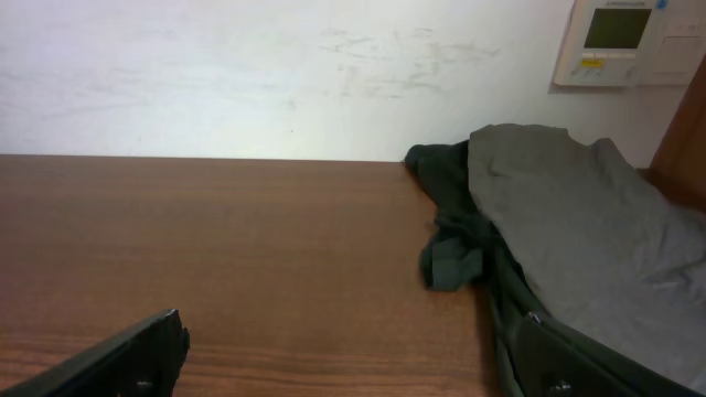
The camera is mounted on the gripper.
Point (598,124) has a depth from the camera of 599 mm.
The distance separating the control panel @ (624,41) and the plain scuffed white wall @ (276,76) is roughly 524 mm.
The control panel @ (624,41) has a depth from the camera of 522 mm.
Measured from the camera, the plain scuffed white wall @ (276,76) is 561 mm away.
